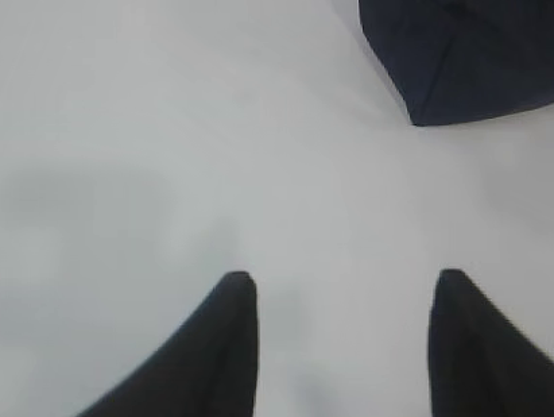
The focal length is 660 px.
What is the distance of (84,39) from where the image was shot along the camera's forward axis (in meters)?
0.50

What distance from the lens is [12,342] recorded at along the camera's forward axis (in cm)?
38.1

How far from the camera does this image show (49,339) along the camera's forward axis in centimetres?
37.9

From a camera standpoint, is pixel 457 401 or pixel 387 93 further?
pixel 387 93

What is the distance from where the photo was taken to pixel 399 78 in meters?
0.43

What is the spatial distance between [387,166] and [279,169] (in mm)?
68

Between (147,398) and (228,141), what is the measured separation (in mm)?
362

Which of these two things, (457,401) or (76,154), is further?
(76,154)

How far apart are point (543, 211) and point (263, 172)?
0.17 metres

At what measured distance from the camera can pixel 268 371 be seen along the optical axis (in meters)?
0.36

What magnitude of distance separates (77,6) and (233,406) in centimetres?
48.4

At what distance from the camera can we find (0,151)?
1.482 ft

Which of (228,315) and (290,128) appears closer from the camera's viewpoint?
(228,315)

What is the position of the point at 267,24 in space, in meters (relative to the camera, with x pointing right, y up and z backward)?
(-0.008, 0.138, -0.492)

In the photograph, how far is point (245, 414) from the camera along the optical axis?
0.11 meters

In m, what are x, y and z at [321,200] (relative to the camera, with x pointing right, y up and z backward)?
(0.027, 0.005, -0.406)

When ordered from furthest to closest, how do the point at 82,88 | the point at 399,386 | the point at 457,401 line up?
the point at 82,88 > the point at 399,386 > the point at 457,401

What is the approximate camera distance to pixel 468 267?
1.221ft

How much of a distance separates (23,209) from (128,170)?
0.07 m

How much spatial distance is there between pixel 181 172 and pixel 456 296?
33.8 centimetres

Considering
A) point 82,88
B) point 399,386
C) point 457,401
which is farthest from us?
point 82,88

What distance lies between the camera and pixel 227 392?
3.80 inches

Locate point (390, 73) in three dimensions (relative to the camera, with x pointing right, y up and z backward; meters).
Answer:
(0.077, 0.092, -0.443)
